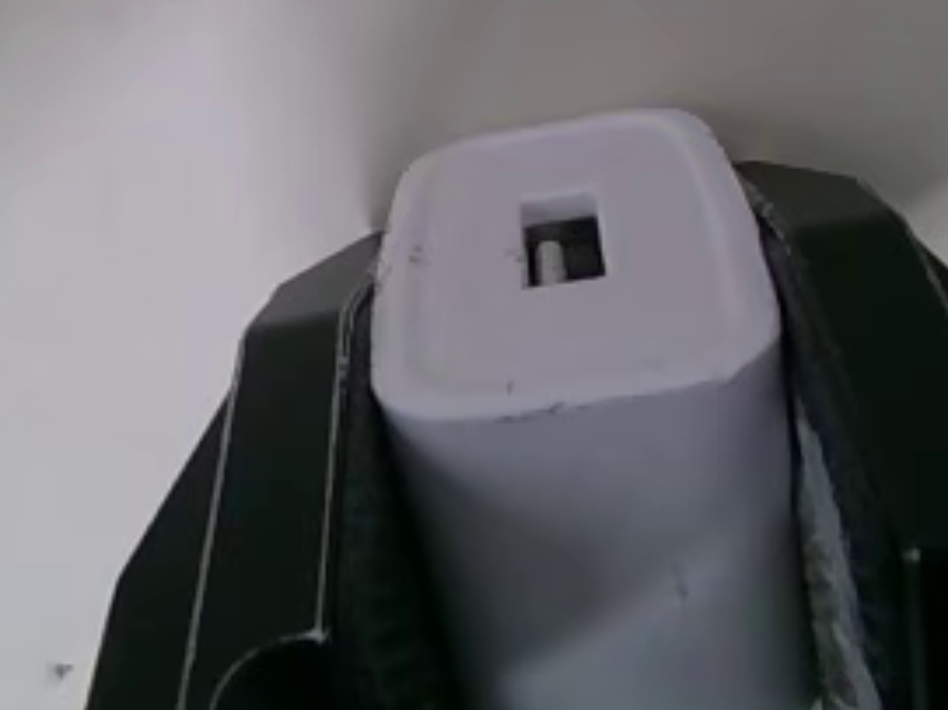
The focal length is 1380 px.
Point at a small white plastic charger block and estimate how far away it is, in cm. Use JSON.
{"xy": [575, 327], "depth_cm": 7.4}
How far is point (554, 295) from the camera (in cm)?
7.7
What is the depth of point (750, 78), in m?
0.09
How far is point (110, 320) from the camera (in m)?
0.11
